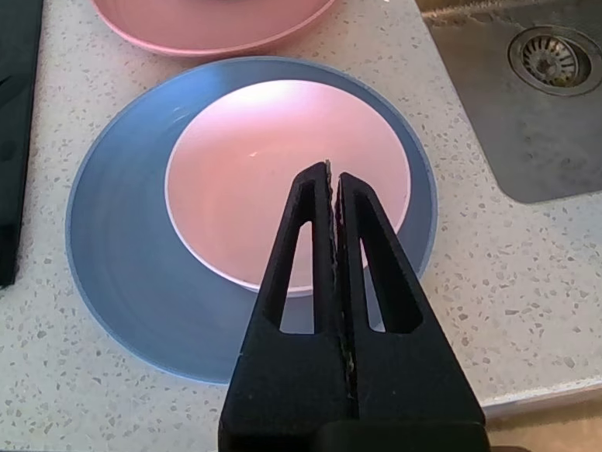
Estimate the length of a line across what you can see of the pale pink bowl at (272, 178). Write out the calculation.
Actual span ≈ 11.9 cm
Endpoints: (172, 221), (391, 129)
Span in the image = √((391 - 172)² + (221 - 129)²) = 238 px
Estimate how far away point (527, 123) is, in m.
0.58
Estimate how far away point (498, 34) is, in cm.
64.3
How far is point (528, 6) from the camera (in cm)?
65.8
